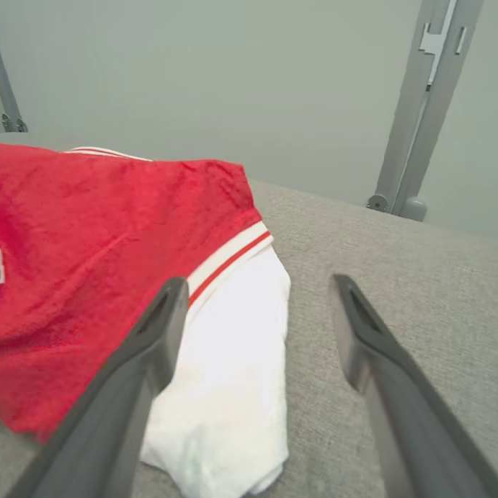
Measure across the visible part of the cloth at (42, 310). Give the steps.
True size ≈ 13.6 cm
Edge pixels: (36, 434), (50, 151)
Apparent size = sqrt((50 - 36)^2 + (434 - 151)^2) = 283 px
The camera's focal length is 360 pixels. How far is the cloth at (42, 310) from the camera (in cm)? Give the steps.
Depth = focal length * true size / apparent size = 360 * 13.6 / 283 = 17.3 cm
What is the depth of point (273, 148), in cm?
68.9
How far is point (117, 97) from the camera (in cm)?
79.5
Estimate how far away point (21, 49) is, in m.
0.846
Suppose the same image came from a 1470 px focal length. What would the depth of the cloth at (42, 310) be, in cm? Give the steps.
Depth = focal length * true size / apparent size = 1470 * 13.6 / 283 = 70.6 cm
